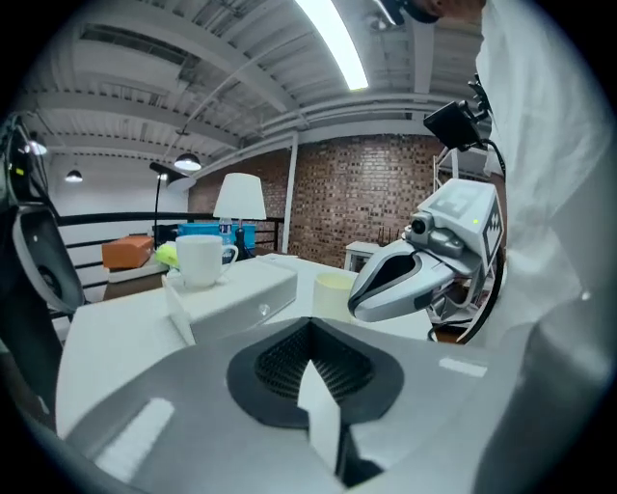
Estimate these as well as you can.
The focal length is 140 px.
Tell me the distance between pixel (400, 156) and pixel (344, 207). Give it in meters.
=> 1.07 meters
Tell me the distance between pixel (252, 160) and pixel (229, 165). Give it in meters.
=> 0.93 meters
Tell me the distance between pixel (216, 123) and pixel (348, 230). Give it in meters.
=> 3.41 meters
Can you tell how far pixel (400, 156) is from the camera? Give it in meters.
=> 1.60 meters
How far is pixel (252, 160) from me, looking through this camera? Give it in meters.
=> 2.88 meters
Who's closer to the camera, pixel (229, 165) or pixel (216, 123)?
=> pixel (216, 123)
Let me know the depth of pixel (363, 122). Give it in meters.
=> 1.73 meters
